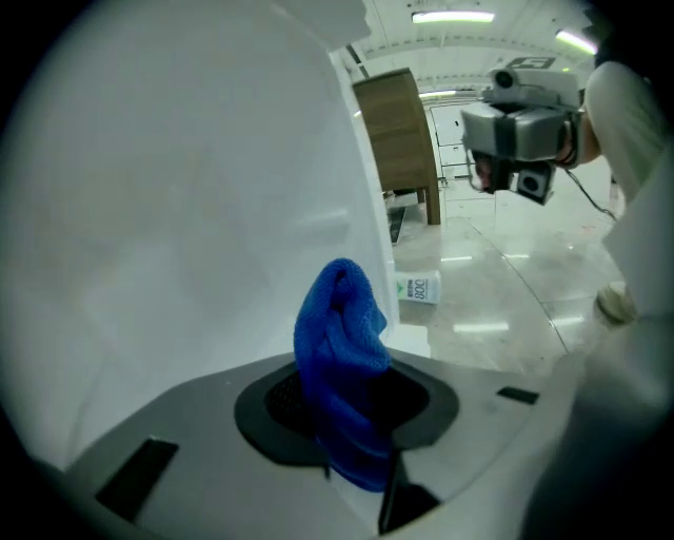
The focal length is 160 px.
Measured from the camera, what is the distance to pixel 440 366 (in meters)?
0.064

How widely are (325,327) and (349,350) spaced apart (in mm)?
17

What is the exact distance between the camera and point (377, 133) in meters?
0.598

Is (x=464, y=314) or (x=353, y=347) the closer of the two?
(x=353, y=347)

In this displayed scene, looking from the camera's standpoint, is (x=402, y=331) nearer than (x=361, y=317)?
No

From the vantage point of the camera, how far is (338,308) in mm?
84

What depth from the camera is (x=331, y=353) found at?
0.074 metres

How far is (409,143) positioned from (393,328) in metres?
0.778

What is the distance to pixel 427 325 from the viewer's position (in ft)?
0.792

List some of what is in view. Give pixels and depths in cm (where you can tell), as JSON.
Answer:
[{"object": "white cabinet wall", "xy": [180, 212]}, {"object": "cloth", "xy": [338, 328], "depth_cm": 7.9}]

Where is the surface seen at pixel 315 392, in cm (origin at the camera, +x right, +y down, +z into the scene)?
(-1.2, 6.5, 7.1)

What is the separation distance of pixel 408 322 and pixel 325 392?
22.6 cm

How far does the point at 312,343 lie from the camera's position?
0.074m

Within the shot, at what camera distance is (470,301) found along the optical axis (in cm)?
25.6

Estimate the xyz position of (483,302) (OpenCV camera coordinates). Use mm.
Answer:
(280, 64, 241)

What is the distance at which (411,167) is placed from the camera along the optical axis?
2.035 ft

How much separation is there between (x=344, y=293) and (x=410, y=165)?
0.794 meters
